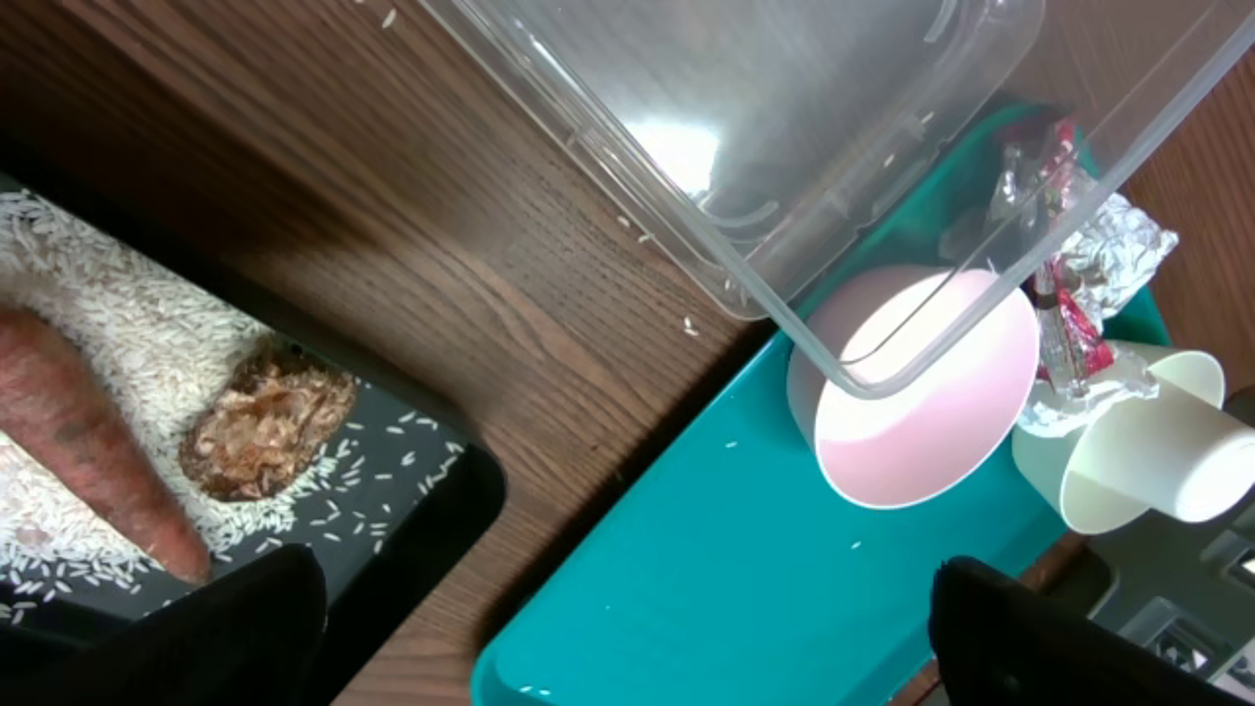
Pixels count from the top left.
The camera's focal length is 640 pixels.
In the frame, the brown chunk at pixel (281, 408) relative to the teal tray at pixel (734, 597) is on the left.
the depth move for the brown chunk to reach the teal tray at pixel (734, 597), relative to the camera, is farther
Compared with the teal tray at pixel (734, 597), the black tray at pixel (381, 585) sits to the left in the photo.
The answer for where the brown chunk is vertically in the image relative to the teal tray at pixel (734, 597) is up.
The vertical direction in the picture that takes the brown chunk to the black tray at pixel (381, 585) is down.
